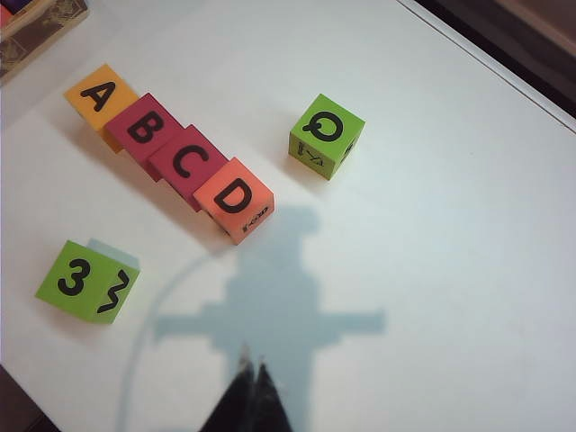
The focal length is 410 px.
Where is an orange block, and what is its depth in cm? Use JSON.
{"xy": [238, 202], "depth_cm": 35.4}
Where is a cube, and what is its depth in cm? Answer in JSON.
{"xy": [325, 134], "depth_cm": 37.5}
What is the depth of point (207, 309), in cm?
37.9
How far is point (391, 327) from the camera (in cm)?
38.1
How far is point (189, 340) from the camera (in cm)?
37.1
